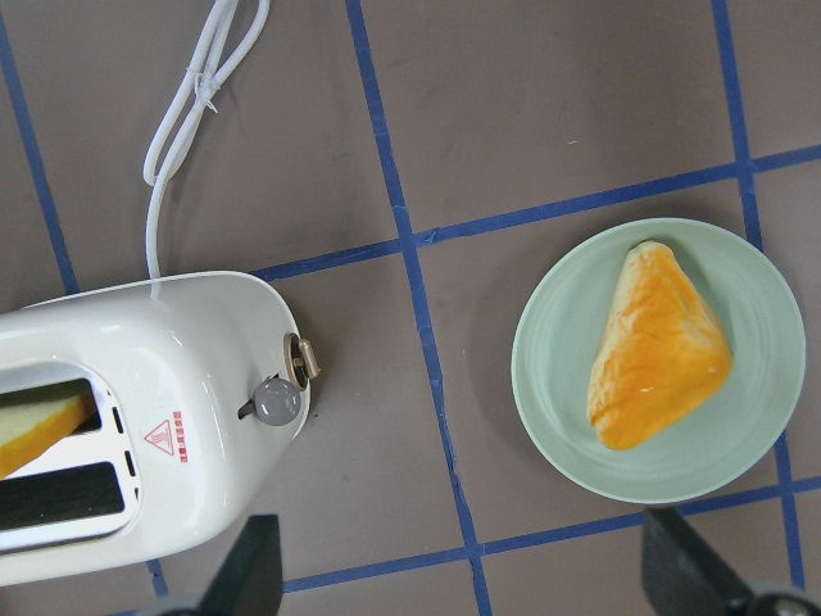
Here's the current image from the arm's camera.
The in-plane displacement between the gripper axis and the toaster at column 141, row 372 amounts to 13.7 centimetres to the left and 1.8 centimetres up.
